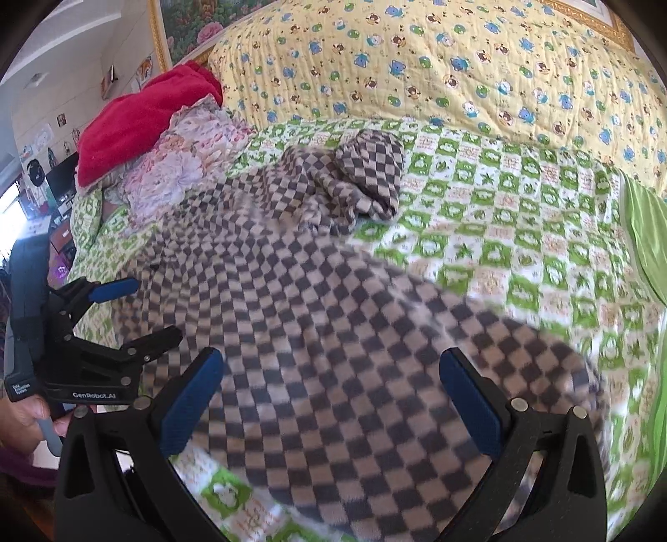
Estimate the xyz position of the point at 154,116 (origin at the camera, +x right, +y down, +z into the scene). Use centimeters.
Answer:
(-49.4, -44.1, 48.4)

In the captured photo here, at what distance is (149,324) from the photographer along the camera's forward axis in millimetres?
239

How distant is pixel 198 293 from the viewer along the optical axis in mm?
293

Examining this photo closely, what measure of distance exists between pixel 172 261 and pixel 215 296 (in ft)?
0.39

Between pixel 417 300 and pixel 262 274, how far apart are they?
0.18m

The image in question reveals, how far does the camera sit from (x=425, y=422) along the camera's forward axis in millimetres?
135

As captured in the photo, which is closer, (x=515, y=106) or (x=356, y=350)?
(x=356, y=350)

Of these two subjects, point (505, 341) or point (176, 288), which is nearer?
point (505, 341)

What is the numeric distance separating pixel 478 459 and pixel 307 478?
11.0 centimetres

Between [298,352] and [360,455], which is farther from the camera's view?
[298,352]

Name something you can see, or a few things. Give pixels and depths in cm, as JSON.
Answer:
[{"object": "red blanket", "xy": [142, 121], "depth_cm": 46.6}, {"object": "floral cloth", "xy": [179, 167], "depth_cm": 53.6}, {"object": "pants", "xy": [334, 355], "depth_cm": 20.4}]

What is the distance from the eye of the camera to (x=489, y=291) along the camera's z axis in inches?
8.58

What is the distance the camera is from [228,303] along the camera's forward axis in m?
0.27

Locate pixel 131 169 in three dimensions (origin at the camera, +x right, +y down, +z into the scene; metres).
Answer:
(-0.565, -0.298, 0.516)

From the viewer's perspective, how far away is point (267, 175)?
0.42 m

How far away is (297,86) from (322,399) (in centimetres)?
65.4

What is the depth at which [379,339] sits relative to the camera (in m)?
0.20

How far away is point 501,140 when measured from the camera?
373mm
